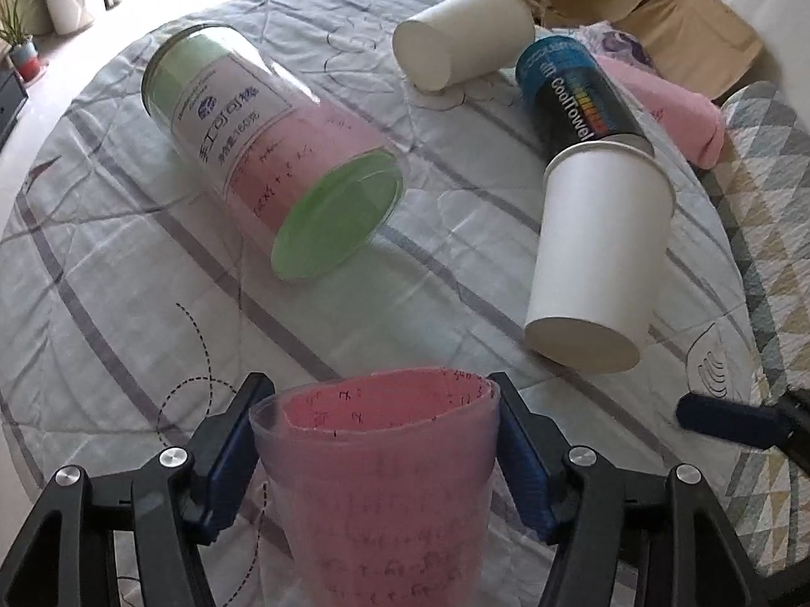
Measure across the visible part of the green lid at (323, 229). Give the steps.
Physical size ≈ 6.2 cm
Opposite edges: (277, 276), (395, 158)
Apparent size = √((395 - 277)² + (276 - 158)²) = 167 px
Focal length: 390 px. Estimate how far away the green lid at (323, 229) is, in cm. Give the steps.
Depth = focal length · physical size / apparent size = 390 · 6.2 / 167 = 14.5 cm
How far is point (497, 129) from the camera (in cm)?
23.6
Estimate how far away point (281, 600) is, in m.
0.104
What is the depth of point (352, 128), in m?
0.129
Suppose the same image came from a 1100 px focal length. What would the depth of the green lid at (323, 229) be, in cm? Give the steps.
Depth = focal length · physical size / apparent size = 1100 · 6.2 / 167 = 40.8 cm
